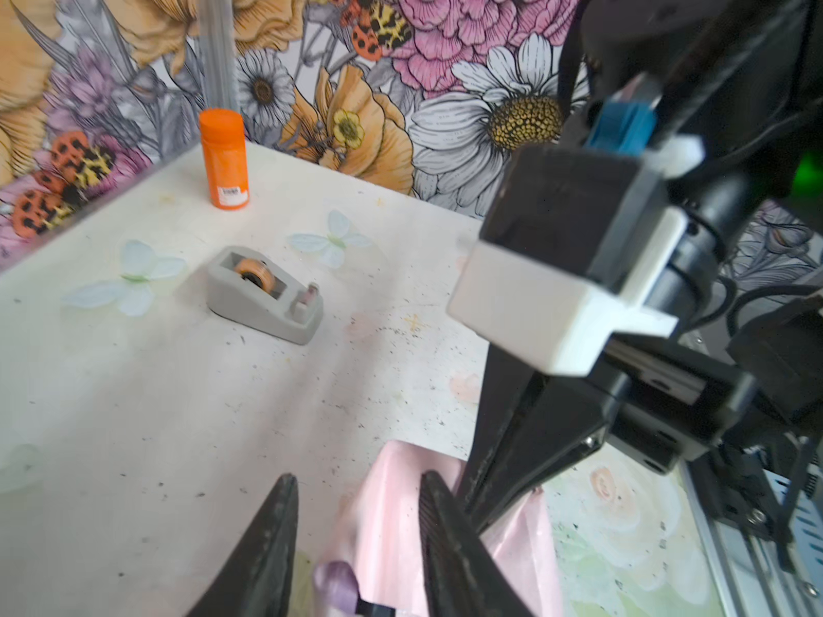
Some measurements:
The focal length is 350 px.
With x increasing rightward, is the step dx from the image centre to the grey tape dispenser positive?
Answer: no
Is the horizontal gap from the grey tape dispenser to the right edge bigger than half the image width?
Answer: yes
